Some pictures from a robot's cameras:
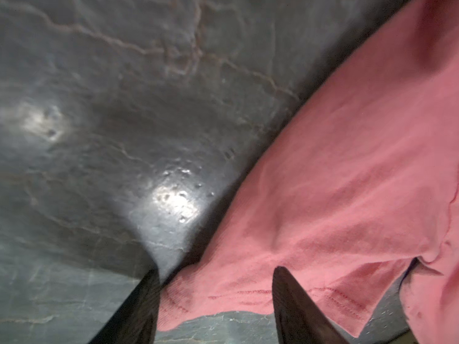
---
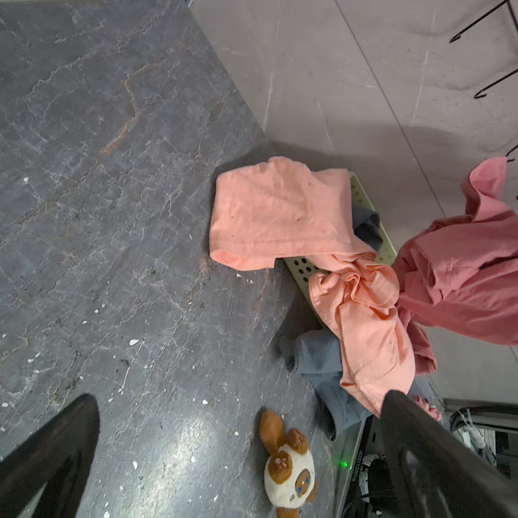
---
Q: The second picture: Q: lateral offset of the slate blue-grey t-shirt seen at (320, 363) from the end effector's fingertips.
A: Probably 10.7 cm right.
